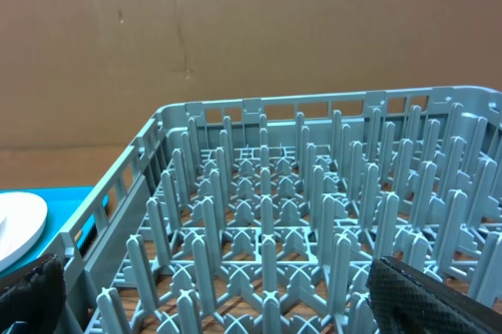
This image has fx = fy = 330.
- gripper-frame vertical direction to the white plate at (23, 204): down
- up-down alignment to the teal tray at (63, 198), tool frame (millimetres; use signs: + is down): 187
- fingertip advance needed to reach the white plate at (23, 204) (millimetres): 287
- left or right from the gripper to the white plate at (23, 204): left
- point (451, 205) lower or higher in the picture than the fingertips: higher
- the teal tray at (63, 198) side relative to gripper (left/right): left
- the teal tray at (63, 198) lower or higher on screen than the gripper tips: higher
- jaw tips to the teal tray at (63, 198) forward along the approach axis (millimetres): 332
